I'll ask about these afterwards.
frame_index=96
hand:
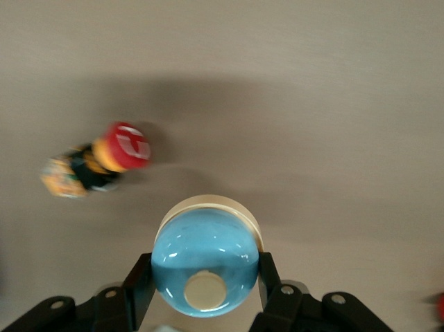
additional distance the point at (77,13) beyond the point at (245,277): 2.7 inches
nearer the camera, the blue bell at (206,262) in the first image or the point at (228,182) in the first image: the blue bell at (206,262) in the first image
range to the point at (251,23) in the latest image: 7.6 inches
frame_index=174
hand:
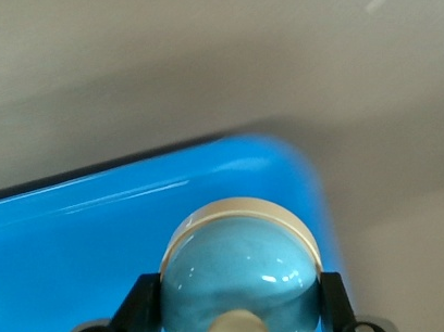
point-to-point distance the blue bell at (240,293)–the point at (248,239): 0.7 inches
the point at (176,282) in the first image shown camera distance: 5.0 inches
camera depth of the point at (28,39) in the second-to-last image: 8.2 inches
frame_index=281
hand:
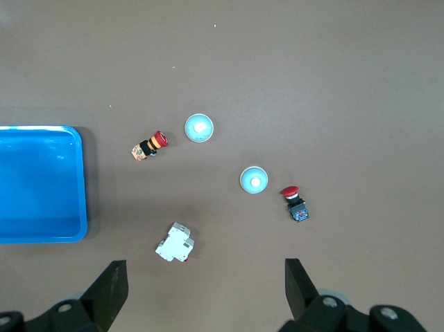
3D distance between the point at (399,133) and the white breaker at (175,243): 22.7 inches
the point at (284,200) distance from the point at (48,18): 26.1 inches
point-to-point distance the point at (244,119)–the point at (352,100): 10.0 inches
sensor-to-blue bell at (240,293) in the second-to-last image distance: 5.4 inches
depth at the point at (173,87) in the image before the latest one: 9.0 inches
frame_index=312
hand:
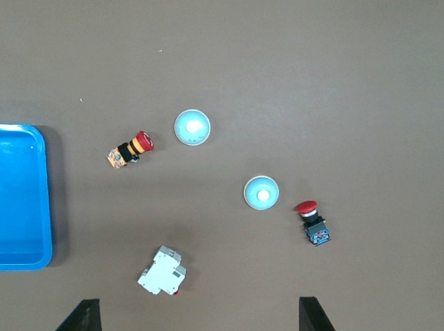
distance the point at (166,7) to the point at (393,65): 16.4 inches
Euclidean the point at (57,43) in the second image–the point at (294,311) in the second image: 7.1 inches
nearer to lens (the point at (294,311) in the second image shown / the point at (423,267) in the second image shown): the point at (294,311) in the second image shown
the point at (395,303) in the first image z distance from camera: 9.9 inches
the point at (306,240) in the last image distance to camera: 25.0 inches
